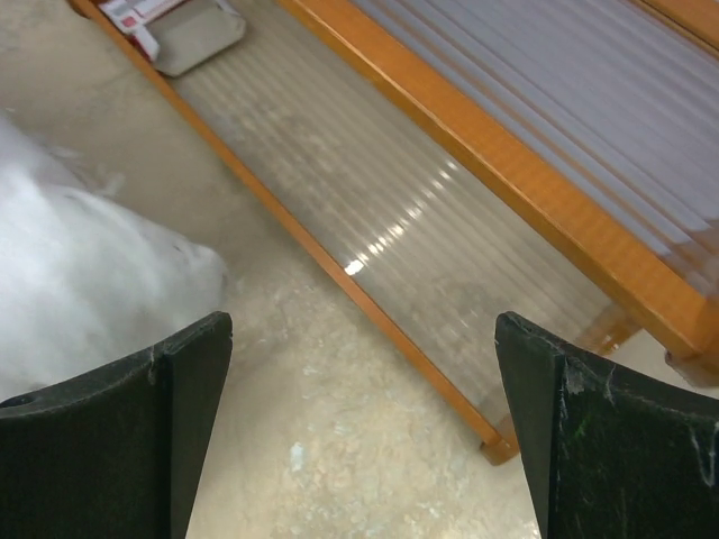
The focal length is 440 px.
How far is the surface at (284, 402) from where the picture was taken? In cm, please.
27.6 cm.

need distance the surface at (230, 226) to the surface at (288, 249)
In cm, please.
4.6 cm.

For this image, determine the depth of the surface at (367, 301). In cm, please.
26.8 cm.

What's the camera's distance to the surface at (230, 226)? In cm, please.
31.9 cm.

Estimate depth: the surface at (288, 249). In cm, please.
31.3 cm.

Let me know how far beyond the surface at (82, 440) the surface at (533, 234) sits along the viewing direction. In cm, please.
25.0 cm.

the depth at the surface at (230, 76)? In cm, please.
36.7 cm.

